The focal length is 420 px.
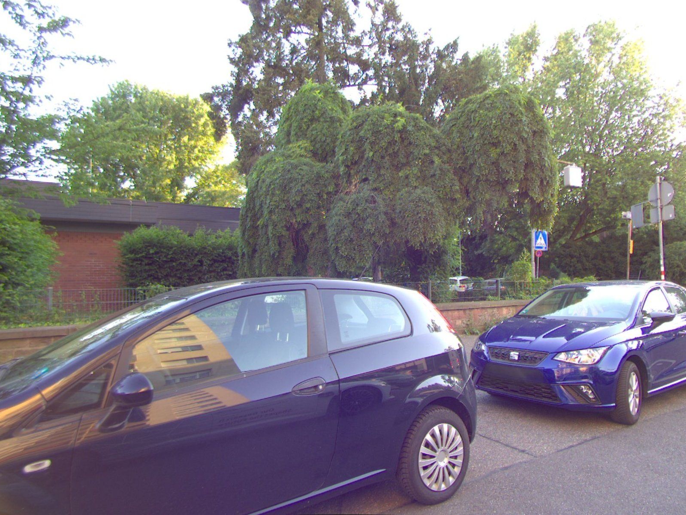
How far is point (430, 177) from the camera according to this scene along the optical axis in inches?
369

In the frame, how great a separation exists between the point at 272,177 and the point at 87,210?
8074mm

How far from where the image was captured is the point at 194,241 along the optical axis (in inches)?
556

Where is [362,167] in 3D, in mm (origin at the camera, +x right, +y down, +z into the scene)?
(446, -2004, 9737)

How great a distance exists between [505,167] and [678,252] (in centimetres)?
2195

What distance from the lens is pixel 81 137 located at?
886 centimetres

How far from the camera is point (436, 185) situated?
932 cm

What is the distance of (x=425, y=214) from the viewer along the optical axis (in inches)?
350

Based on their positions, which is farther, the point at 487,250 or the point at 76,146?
the point at 487,250

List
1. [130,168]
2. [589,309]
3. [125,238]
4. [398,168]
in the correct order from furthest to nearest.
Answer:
1. [130,168]
2. [125,238]
3. [398,168]
4. [589,309]

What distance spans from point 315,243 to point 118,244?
24.3 ft

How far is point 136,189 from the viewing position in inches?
1744

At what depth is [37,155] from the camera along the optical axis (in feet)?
28.2

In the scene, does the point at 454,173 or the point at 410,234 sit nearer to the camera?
the point at 410,234

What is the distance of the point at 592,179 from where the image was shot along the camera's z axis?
29.0 metres

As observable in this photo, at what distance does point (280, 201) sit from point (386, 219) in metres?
2.54

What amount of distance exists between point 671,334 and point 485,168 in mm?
5106

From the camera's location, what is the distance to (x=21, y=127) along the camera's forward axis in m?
8.69

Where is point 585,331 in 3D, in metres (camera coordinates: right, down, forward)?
(2.48, 0.73, 4.30)

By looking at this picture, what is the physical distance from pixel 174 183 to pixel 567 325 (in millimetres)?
41341

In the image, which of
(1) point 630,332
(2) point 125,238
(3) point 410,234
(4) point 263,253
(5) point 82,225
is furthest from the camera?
(5) point 82,225

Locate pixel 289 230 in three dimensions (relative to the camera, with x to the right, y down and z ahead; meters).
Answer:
(-1.34, -0.65, 10.51)

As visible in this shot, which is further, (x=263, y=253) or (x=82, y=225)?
(x=82, y=225)
